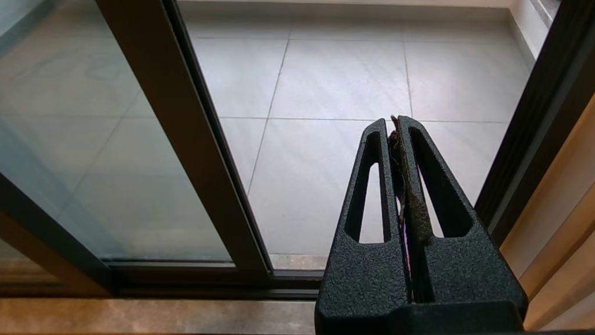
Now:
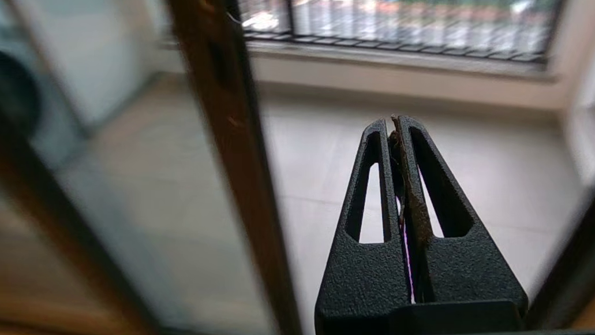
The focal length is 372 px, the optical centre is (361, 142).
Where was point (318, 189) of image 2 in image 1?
[264, 105]
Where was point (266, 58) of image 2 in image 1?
out of view
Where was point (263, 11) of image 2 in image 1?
out of view
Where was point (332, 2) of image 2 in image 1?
out of view
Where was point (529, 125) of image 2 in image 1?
[480, 26]
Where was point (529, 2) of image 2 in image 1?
out of view
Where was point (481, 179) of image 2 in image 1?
[437, 80]
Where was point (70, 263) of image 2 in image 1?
out of view
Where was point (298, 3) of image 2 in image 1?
out of view
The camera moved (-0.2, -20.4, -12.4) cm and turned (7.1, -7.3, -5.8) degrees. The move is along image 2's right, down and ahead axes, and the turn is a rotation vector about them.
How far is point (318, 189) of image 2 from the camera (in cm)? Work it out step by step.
Match in image 1: (264, 105)
Lens distortion: small
Corrected for the turn = (264, 105) rotated by (-7.1, 7.3, 5.8) degrees = (315, 145)
Shift in y = 145 - 189 = -44 px
Pixels from centre = 145 - 142 = 3 px
Depth = (focal length · move down - pixels from centre · move ahead) / shift = (372 · (-20.4) - 3 · (-12.4)) / (-44) = (-7588.8 - (-37.2)) / (-44) = -7551.6 / (-44) = 171.6 cm
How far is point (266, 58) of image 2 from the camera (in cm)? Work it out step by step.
Match in image 1: out of view, so can't triangulate
Depth by eye ≈ 217.5 cm
